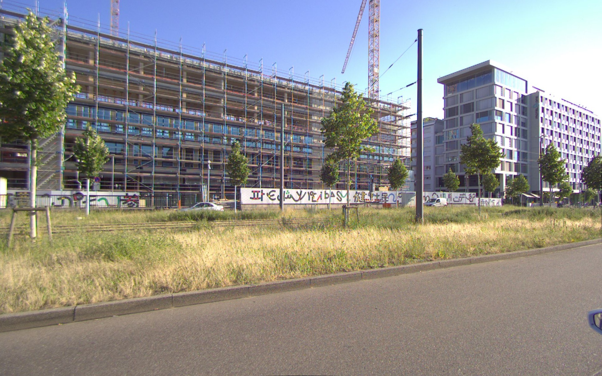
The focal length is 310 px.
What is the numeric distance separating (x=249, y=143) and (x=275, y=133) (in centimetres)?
481

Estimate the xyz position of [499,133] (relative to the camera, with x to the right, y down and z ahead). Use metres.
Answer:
(50.62, -14.11, 79.91)

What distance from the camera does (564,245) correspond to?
8952 millimetres

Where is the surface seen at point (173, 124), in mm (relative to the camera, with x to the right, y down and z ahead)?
(-17199, -8357, 40776)

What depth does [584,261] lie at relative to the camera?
6.94 metres

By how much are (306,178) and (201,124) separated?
18.5 meters

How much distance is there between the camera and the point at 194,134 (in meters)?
43.9

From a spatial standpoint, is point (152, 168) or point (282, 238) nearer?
point (282, 238)

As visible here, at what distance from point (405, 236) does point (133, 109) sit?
42953 millimetres

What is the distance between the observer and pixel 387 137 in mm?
65094

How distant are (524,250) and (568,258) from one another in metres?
0.88

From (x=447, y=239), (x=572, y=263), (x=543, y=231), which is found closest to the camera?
(x=572, y=263)

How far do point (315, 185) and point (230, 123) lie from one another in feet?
53.7

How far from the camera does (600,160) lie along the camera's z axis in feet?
93.5

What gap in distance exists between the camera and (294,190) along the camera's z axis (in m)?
44.6

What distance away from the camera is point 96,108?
3763 cm

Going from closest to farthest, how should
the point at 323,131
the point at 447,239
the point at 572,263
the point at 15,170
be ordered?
the point at 572,263 < the point at 447,239 < the point at 323,131 < the point at 15,170

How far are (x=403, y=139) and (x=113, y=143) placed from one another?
176 feet

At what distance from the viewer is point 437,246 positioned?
7.19 metres

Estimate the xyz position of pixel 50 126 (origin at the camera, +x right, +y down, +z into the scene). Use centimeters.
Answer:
(-645, -158, 788)

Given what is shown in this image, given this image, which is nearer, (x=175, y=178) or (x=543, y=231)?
(x=543, y=231)

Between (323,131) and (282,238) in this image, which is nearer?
(282,238)

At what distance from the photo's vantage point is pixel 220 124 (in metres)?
45.9
